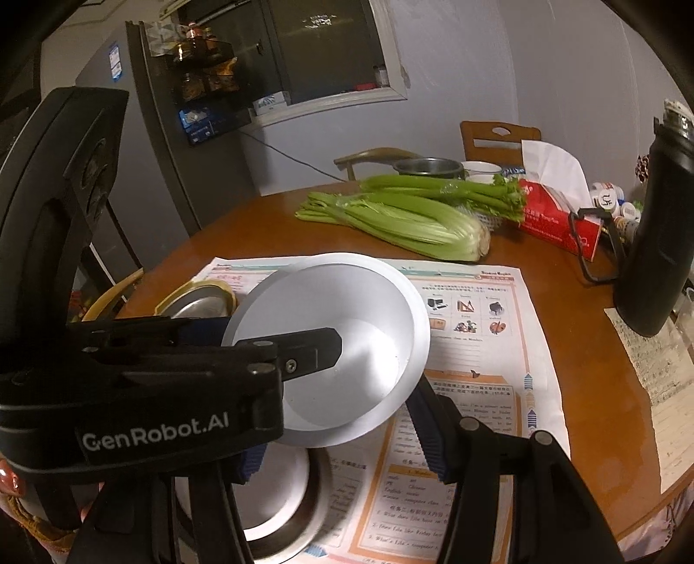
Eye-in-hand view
camera to the held bowl near [347, 330] distance pls
Use a full sentence. Answer: From the look of it, the held bowl near [347, 330] is 6.7 in from the camera.
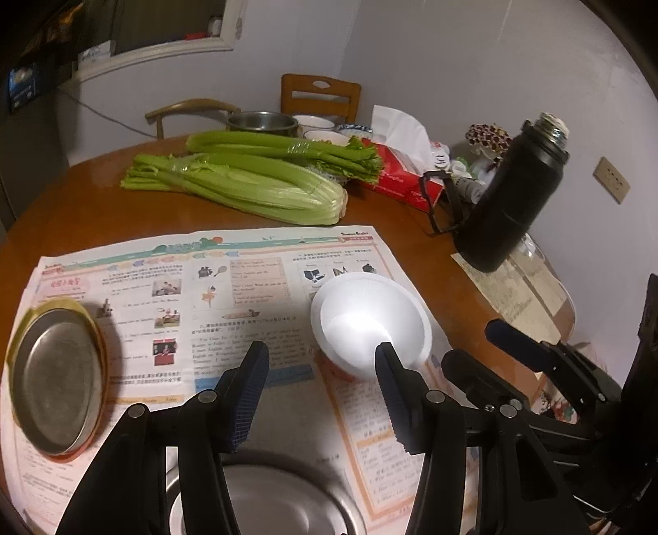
camera to the red tissue box near [403, 177] distance pls
Use a full sentence. Answer: From the look of it, the red tissue box near [403, 177] is 16.2 in from the camera.
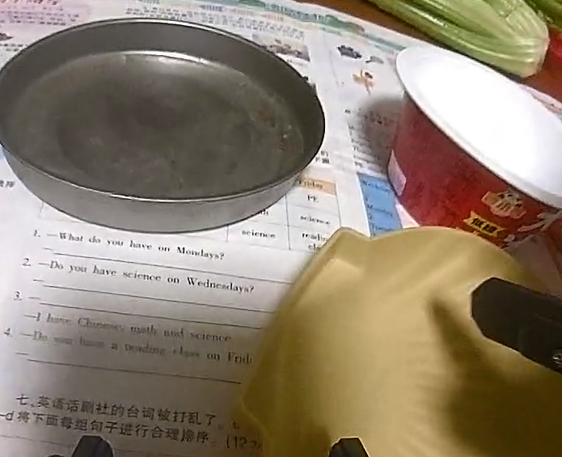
camera to the yellow scalloped plastic plate near [403, 412] distance pls
Use a full sentence. Answer: From the look of it, the yellow scalloped plastic plate near [403, 412] is 5.8 in from the camera.
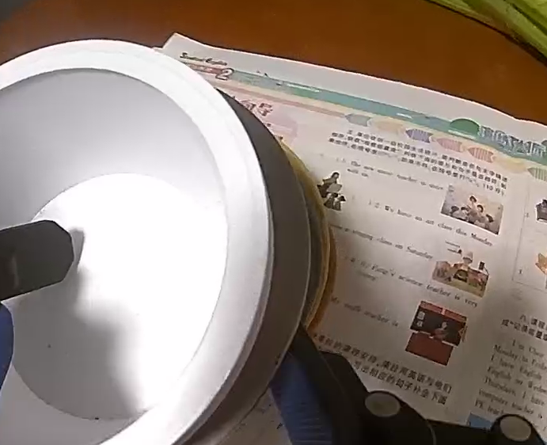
camera to the point at [324, 275] distance pls
Use a full sentence. Answer: From the look of it, the point at [324, 275] is 7.8 in from the camera.
